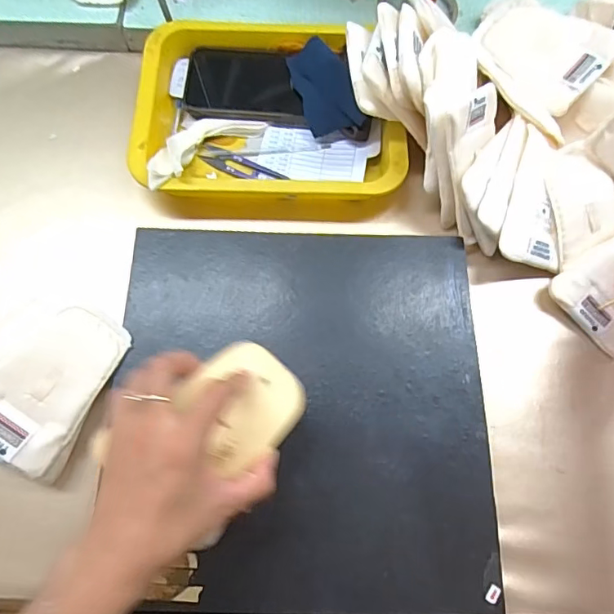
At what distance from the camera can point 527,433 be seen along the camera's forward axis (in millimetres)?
422

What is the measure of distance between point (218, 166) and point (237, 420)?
0.272m

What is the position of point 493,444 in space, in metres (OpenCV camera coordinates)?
(0.158, 0.116, 0.420)

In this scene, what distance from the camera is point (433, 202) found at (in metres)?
0.477

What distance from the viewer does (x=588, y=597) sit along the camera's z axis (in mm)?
388

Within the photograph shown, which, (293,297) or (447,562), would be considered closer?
(447,562)

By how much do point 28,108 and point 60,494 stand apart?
384 mm

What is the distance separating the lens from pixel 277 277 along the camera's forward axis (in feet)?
1.449

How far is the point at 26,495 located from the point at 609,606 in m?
0.465

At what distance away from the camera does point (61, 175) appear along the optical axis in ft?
1.626

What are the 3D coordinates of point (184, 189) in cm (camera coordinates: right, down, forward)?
(-11.1, -10.7, 45.1)

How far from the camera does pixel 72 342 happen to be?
1.297 ft

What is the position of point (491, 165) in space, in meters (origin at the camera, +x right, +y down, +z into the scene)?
(0.160, -0.123, 0.434)

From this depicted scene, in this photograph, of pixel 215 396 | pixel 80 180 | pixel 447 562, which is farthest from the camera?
pixel 80 180

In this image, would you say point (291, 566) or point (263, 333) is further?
point (263, 333)

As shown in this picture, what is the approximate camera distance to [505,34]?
493 mm

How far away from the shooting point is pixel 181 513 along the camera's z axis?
28.7 cm

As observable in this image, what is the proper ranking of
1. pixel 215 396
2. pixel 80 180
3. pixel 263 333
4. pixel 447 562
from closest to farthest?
1. pixel 215 396
2. pixel 447 562
3. pixel 263 333
4. pixel 80 180

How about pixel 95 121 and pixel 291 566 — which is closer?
pixel 291 566

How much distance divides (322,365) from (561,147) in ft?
0.960

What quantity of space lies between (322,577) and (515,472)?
0.179m

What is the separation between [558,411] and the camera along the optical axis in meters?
0.431

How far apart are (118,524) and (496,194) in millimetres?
380
